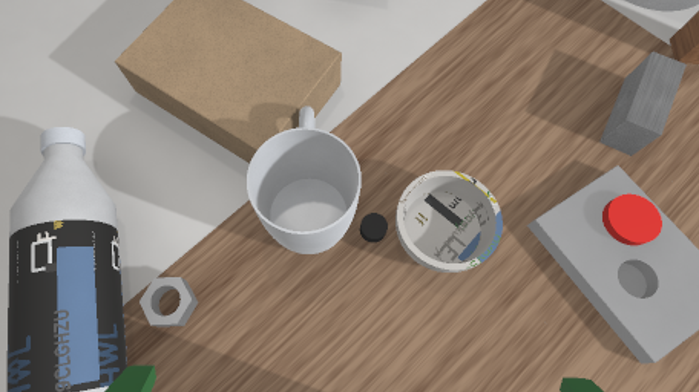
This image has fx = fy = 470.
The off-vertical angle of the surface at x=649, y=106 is 90 degrees.
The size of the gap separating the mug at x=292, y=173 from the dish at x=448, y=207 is 2.9 cm.
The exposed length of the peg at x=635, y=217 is 0.8 cm.
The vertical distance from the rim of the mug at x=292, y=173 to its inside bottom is 7.4 cm.
